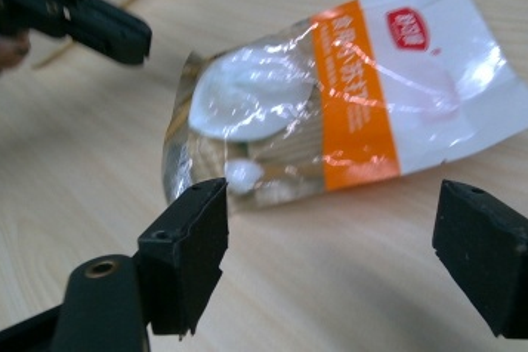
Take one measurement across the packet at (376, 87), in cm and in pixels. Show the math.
Actual size ≈ 21.1 cm
Edges: (164, 153), (500, 50)
Apparent size = √((500 - 164)² + (153 - 50)²) = 351 px
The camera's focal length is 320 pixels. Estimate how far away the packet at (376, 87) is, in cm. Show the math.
Distance = focal length × actual size / apparent size = 320 × 21.1 / 351 = 19.2 cm
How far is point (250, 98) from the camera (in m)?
0.204
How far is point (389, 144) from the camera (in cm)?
15.9
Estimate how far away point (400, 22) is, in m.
0.203
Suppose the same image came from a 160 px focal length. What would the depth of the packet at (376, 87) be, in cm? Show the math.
Distance = focal length × actual size / apparent size = 160 × 21.1 / 351 = 9.6 cm
